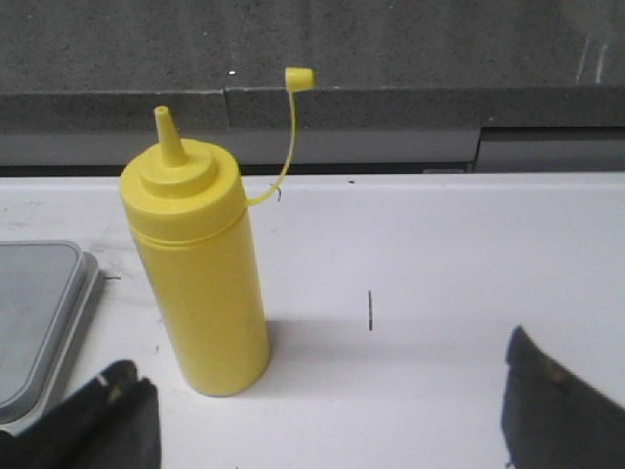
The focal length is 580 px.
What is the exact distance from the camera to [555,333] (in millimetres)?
415

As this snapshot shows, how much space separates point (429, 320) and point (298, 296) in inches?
3.96

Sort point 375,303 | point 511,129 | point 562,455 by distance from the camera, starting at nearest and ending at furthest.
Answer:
point 562,455 < point 375,303 < point 511,129

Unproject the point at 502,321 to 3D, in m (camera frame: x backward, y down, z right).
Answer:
(-0.424, 0.064, 0.139)

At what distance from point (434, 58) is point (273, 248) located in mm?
226

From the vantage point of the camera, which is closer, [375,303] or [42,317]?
[42,317]

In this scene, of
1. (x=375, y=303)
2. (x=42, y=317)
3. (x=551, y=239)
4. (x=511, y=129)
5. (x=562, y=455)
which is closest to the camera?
(x=562, y=455)

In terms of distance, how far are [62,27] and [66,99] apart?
0.466 ft

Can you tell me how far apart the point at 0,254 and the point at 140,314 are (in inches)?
4.47

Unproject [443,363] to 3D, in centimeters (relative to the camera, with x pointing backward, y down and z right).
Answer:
(-40.0, 8.9, 9.1)

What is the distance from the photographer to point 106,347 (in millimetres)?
419

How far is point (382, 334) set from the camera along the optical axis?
42.0 cm

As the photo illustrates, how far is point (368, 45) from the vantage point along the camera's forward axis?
1.798 ft

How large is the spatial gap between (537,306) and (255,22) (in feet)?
1.273

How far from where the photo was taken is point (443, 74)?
0.502 m

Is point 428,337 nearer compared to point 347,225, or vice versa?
point 428,337

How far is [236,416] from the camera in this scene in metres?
0.376

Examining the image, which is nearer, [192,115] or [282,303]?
[282,303]

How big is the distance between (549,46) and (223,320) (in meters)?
0.399

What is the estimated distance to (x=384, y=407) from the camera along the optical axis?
0.377 meters

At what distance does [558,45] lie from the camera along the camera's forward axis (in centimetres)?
53.3

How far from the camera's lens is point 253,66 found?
52.7 centimetres

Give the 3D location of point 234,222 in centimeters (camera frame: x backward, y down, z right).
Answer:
(-29.8, -0.6, -4.0)
